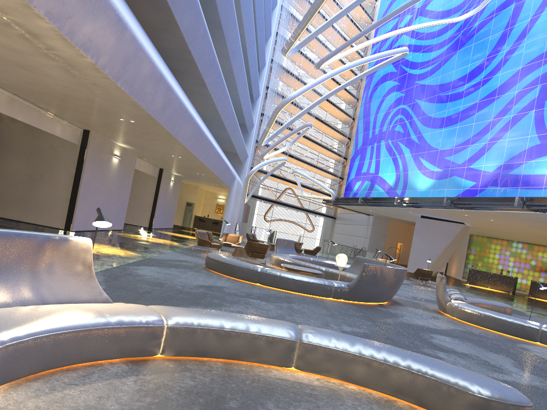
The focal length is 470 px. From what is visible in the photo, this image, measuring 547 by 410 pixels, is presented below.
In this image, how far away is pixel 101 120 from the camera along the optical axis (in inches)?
523

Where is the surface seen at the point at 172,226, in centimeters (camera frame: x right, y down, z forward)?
(-677, 33, 3166)

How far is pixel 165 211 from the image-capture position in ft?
95.1

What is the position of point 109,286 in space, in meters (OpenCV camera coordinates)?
(-2.60, 1.04, 7.51)

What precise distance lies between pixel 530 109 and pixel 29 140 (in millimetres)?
22340

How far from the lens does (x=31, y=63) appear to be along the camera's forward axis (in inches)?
328

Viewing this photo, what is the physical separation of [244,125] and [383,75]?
12.1 m

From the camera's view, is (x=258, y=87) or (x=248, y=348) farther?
(x=258, y=87)

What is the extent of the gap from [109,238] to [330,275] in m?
7.49

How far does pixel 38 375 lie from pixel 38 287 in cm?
86

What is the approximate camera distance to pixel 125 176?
20.2 m

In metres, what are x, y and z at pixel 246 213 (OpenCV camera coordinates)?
(-2.92, -0.85, 51.19)

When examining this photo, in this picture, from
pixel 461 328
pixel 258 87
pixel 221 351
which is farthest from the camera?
pixel 258 87

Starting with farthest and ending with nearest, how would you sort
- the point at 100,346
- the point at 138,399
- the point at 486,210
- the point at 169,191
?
1. the point at 169,191
2. the point at 486,210
3. the point at 100,346
4. the point at 138,399

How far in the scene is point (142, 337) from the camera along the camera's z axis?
167 inches

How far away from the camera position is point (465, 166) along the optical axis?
2719cm

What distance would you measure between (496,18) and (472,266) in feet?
52.2

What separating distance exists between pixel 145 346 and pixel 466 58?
1178 inches

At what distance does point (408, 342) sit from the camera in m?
7.62

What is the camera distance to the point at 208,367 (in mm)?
4515

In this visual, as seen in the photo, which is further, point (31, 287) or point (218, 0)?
point (218, 0)

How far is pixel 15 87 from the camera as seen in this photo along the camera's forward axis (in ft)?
35.6

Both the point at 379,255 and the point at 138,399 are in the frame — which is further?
the point at 379,255
